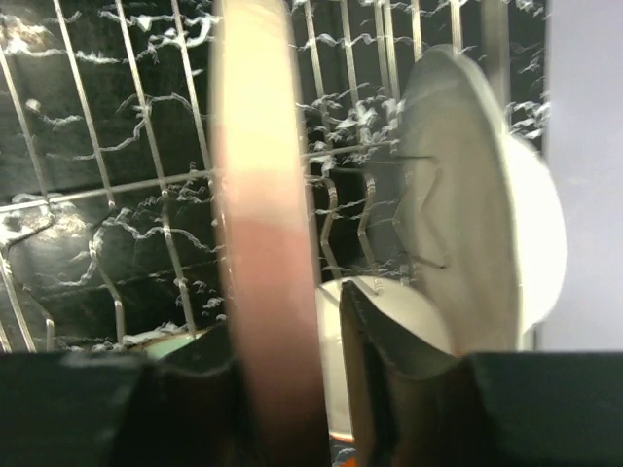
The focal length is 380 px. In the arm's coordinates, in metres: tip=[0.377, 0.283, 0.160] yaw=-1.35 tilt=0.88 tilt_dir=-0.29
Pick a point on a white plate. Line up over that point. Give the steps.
White plate: pixel (405, 305)
Where the gripper would land: (208, 241)
Error right in the picture ≈ 0.108 m
Error up in the picture ≈ -0.042 m
Picture right, in the arm's axes = (cos(yaw), sin(yaw)) = (cos(-1.35), sin(-1.35)) = (0.219, -0.976)
Picture up, in the arm's axes = (-sin(yaw), cos(yaw)) = (0.976, 0.219)
Move = error right × picture right + error up × picture up = 0.108 × (0.219, -0.976) + (-0.042) × (0.976, 0.219) = (-0.017, -0.115) m
Target = tip + move = (0.377, 0.283) + (-0.017, -0.115) = (0.360, 0.168) m
Distance to move = √((-0.017)² + (-0.115)²) = 0.116 m
Lined up before the move (within 0.02 m)? 0.116 ≥ 0.02, so no
